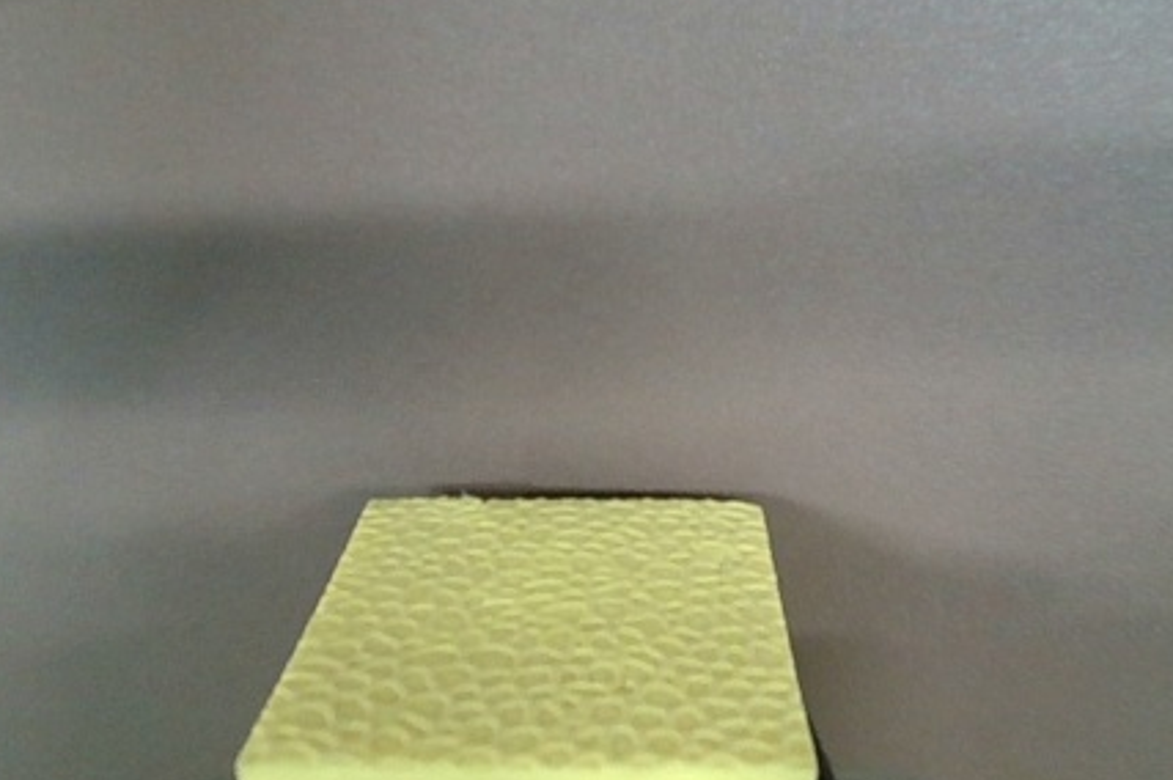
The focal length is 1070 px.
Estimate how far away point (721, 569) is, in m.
0.142
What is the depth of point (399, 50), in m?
0.161
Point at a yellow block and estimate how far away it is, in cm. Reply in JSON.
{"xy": [528, 753], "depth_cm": 10.7}
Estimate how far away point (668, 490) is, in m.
0.171
